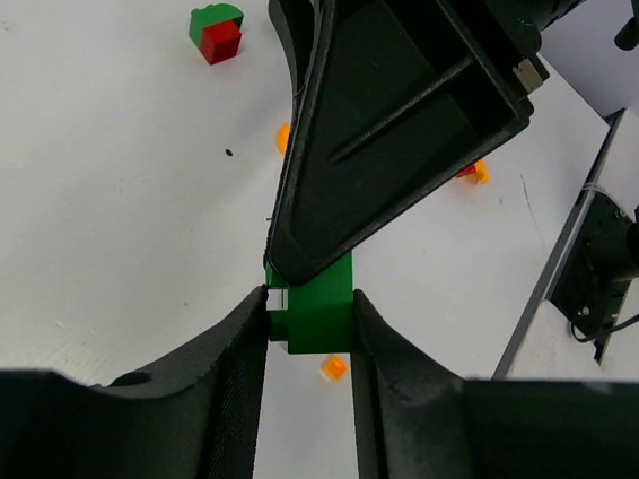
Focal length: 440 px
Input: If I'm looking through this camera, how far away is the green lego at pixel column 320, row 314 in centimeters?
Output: 13.0 cm
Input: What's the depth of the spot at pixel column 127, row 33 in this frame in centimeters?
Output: 41.4 cm
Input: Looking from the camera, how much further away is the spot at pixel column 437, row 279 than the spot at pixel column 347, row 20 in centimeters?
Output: 33.6 cm
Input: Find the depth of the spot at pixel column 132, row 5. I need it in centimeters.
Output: 42.4 cm
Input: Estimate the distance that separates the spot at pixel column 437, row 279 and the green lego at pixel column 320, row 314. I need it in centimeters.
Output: 35.4 cm
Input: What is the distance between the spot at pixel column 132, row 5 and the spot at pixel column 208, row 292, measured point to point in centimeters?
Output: 28.7 cm
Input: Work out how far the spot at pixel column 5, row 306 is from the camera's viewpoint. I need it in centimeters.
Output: 31.8 cm
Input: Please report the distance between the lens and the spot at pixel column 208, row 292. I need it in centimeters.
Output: 37.3 cm
